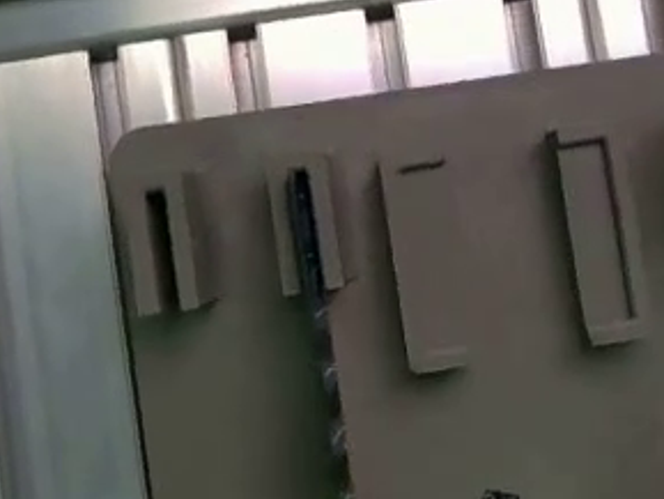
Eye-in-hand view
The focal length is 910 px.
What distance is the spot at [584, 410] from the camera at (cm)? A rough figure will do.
25
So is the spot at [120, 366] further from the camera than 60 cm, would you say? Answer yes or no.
No
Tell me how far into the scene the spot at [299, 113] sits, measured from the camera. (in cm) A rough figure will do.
25
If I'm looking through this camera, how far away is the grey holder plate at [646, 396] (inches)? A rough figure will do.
10
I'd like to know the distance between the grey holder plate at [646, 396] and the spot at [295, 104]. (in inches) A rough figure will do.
5
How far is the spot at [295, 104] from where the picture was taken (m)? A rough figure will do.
0.25
